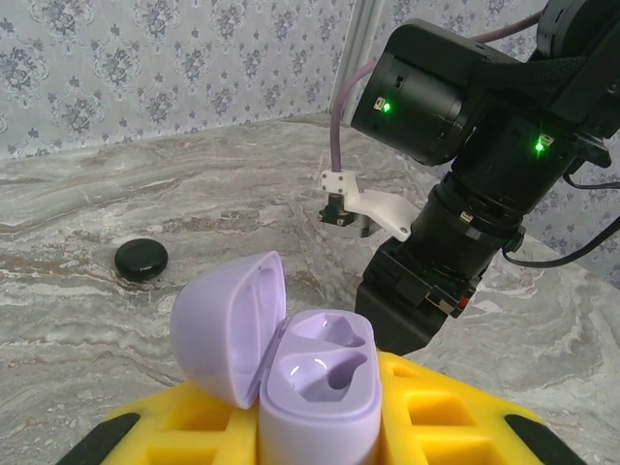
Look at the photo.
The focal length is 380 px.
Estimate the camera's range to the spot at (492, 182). around 22.0 centimeters
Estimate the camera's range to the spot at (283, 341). around 7.9 centimeters
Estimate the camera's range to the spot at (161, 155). around 55.5 centimeters
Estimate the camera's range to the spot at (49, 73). around 47.4 centimeters
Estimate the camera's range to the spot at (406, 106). around 21.1 centimeters
